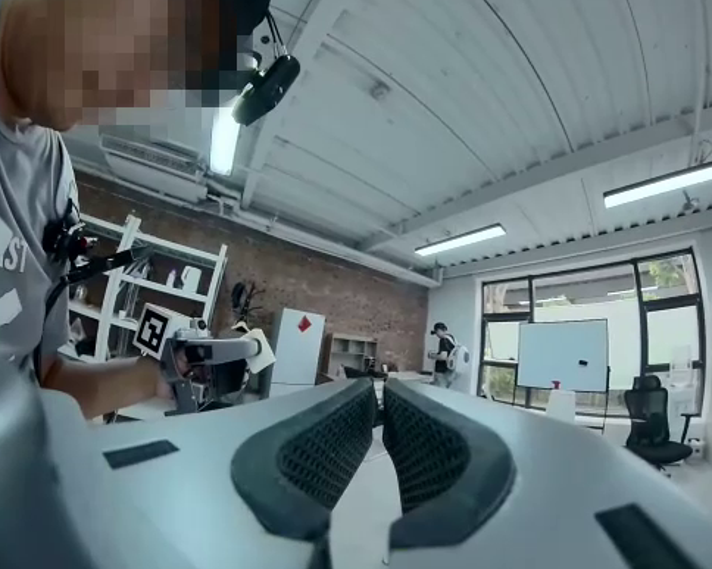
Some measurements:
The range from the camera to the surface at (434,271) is 4.5 meters.
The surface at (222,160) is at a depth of 1.6 meters.
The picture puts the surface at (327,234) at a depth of 3.7 meters.
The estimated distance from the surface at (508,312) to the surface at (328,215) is 3.5 meters.
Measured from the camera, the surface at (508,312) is 3.5 meters away.
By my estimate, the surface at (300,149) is 1.9 meters from the camera.
